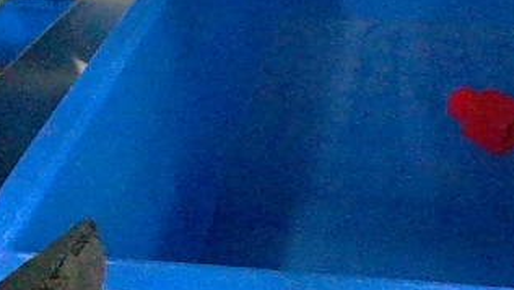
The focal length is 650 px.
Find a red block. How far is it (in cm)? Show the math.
Location: (490, 116)
Edges: (475, 143), (498, 89)
Size in the image = √((498 − 475)² + (143 − 89)²) = 59 px
Actual size ≈ 4.5 cm
Distance from the camera = focal length × actual size / size in the image = 650 × 4.5 / 59 = 49.6 cm
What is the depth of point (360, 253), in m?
0.43
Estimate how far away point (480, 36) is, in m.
0.63
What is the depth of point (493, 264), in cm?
41.7
